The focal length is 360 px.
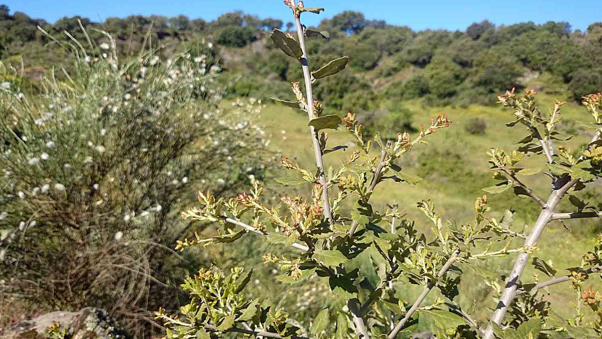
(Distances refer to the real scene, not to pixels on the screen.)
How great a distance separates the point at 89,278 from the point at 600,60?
25.2 m

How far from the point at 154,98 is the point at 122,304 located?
2246 mm

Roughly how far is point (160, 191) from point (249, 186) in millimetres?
960

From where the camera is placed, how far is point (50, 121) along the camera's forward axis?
3178mm

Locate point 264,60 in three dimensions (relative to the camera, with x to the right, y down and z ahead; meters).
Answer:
(-2.83, -8.55, 28.52)

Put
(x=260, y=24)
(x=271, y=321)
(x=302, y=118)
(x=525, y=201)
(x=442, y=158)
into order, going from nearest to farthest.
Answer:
1. (x=271, y=321)
2. (x=525, y=201)
3. (x=442, y=158)
4. (x=302, y=118)
5. (x=260, y=24)

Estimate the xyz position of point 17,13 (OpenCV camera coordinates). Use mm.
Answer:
(-15141, -8335, 19584)

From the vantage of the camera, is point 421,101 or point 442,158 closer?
point 442,158

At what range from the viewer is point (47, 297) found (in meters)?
2.72

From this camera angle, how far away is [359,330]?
3.32ft

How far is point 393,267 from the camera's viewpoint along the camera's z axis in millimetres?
1057

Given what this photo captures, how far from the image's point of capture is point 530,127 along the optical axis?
1.09 metres

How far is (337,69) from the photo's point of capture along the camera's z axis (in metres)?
0.94

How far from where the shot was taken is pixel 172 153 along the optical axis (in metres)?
3.94

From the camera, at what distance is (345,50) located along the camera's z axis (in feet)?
106

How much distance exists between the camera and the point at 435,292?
8.64 feet

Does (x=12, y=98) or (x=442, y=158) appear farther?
(x=442, y=158)

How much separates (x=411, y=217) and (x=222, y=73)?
3.91 m

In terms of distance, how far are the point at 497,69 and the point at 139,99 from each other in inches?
919

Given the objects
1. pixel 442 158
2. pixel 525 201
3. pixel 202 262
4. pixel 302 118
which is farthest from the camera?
pixel 302 118

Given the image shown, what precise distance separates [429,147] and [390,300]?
11.2 metres

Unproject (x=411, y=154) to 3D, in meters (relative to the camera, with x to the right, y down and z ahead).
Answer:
(3.46, -0.46, 11.22)
